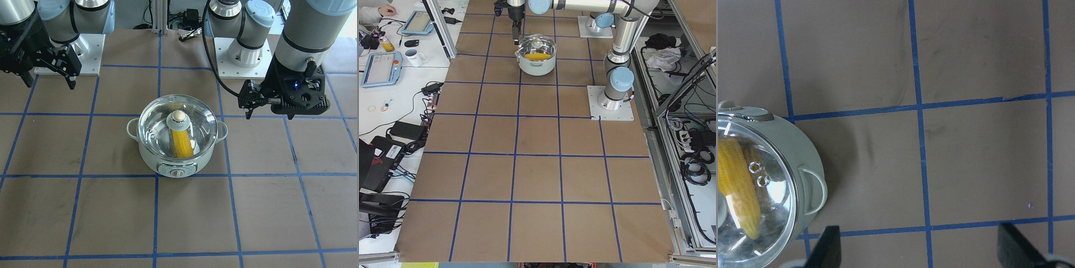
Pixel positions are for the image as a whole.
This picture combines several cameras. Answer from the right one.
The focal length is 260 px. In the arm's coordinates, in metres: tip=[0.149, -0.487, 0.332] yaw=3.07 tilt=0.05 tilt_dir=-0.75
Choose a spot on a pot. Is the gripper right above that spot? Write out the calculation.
Pot: pixel (802, 151)
Going straight down, the gripper lands at: (911, 153)
Offset right in the image: about -0.168 m
Offset up in the image: about 0.019 m
Image right, in the arm's axes = (cos(yaw), sin(yaw)) = (cos(3.07), sin(3.07)) = (-0.997, 0.072)
Image up, in the arm's axes = (-sin(yaw), cos(yaw)) = (-0.072, -0.997)
Move = offset right * image right + offset up * image up = -0.168 * (-0.997, 0.072) + 0.019 * (-0.072, -0.997) = (0.166, -0.031) m
New position = tip + move = (0.149, -0.487) + (0.166, -0.031) = (0.315, -0.518) m
Length of the move = sqrt(0.166^2 + (-0.031)^2) = 0.169 m
Lined up (within 0.02 m)? 0.169 >= 0.02, so no
